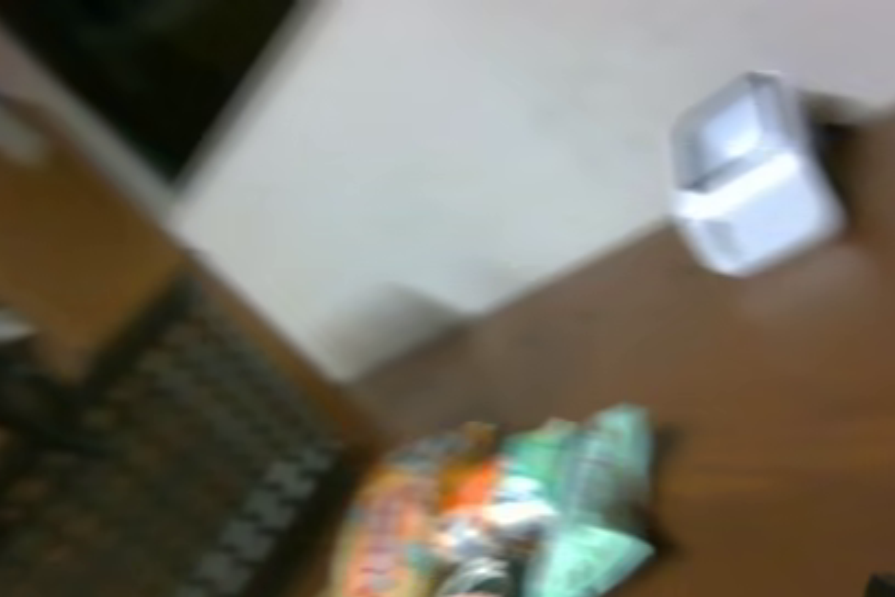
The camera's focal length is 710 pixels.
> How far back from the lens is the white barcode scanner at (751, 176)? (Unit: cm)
45.1
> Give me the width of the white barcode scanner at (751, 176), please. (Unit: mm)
95
